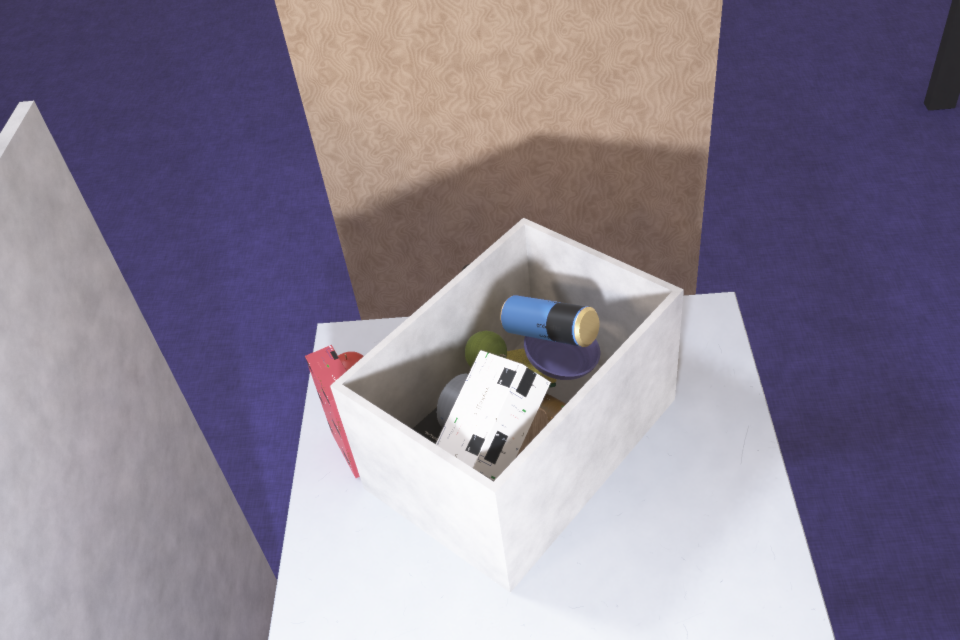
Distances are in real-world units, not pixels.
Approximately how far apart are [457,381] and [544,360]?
6.01 inches

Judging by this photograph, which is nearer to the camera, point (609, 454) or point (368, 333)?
point (609, 454)

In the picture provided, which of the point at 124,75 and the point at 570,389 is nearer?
the point at 570,389

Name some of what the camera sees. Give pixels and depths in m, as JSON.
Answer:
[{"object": "can", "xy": [550, 320], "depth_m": 1.223}, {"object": "box", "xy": [493, 414], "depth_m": 1.074}]

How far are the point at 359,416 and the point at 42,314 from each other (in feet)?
1.479

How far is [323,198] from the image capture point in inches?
130.64

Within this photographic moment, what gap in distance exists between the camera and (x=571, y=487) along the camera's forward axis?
3.849 feet

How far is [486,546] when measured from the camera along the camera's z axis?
111.7 centimetres

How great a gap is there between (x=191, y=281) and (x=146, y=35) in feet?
5.975

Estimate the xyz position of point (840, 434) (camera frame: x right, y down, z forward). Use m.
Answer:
(0.927, 0.294, 2.403)

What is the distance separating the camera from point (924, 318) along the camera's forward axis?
264.9 centimetres

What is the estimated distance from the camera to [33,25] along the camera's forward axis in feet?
14.789

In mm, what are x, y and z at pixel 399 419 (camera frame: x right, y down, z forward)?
(-109, 135, 1269)

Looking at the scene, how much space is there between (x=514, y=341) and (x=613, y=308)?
0.197 m

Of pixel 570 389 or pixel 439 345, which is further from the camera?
pixel 570 389

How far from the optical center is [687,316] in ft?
4.785

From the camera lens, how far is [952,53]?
3.163 metres

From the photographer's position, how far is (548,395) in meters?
1.309
